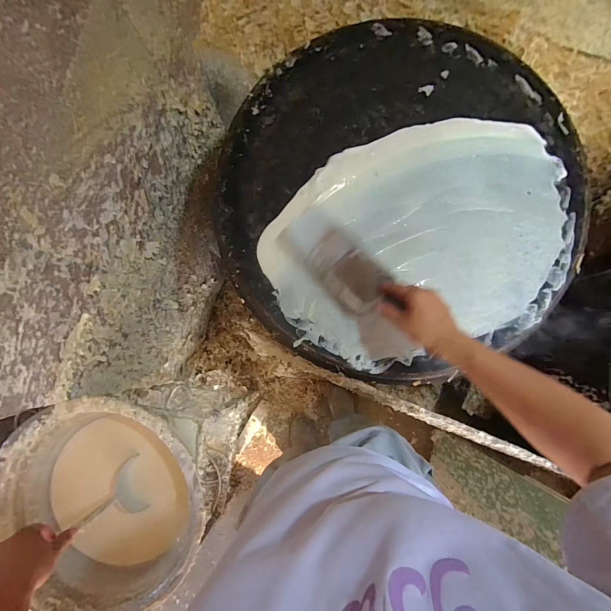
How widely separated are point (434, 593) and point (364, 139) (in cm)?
60.5

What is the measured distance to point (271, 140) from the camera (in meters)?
0.59

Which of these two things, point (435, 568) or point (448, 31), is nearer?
point (435, 568)

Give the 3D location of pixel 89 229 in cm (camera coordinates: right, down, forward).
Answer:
(-37.5, -12.7, 58.5)

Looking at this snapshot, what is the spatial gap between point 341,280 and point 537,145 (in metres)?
0.40

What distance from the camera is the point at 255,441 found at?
1211 mm

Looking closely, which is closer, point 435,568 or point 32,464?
point 435,568

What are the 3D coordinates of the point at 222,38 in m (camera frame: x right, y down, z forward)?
(-0.177, -0.567, 0.761)

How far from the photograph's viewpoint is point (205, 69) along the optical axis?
2.677 ft

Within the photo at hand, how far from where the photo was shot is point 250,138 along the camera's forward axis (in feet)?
1.95

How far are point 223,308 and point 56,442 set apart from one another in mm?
656

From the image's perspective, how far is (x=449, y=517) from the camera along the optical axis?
0.22 m

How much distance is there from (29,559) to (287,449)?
961 mm

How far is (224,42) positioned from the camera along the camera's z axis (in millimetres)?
763

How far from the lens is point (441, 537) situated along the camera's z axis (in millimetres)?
203

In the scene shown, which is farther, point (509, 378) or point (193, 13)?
point (193, 13)

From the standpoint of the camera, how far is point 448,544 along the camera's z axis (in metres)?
0.20

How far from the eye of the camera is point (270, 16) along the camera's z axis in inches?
28.93

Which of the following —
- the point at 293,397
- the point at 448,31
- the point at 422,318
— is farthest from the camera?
the point at 293,397

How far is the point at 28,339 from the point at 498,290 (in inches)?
29.61

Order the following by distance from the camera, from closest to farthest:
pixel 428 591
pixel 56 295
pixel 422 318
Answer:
1. pixel 428 591
2. pixel 422 318
3. pixel 56 295

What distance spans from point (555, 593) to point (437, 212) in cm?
51.0

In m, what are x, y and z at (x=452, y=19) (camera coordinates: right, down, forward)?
(0.299, -0.570, 0.712)
